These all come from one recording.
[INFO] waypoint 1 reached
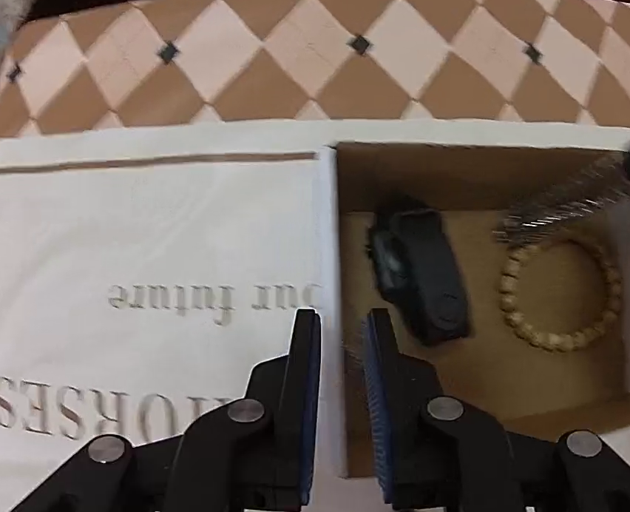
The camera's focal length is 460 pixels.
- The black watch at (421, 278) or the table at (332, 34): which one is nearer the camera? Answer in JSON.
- {"estimate": "black watch"}
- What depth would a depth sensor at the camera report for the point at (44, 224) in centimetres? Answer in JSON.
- {"estimate_cm": 22.9}
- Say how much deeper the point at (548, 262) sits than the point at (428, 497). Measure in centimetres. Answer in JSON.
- {"estimate_cm": 16.1}
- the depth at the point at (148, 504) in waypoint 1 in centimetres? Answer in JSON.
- {"estimate_cm": 6.6}
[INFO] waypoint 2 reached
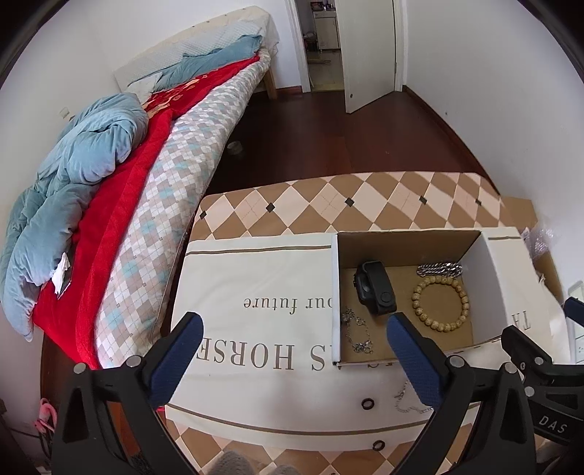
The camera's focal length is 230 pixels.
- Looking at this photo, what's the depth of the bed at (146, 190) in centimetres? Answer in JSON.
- {"estimate_cm": 40.4}
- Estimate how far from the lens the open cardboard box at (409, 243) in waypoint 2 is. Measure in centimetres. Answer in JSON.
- {"estimate_cm": 21.9}
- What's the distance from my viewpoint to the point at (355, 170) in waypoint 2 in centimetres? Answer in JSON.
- {"estimate_cm": 101.8}
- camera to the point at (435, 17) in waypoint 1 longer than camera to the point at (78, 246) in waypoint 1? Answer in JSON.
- {"estimate": true}
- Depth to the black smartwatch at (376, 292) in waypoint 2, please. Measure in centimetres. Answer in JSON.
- {"estimate_cm": 19.4}
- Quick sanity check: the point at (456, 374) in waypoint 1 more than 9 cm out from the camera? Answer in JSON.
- {"estimate": true}
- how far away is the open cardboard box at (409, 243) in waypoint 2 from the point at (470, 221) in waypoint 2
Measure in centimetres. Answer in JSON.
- {"estimate_cm": 16.8}
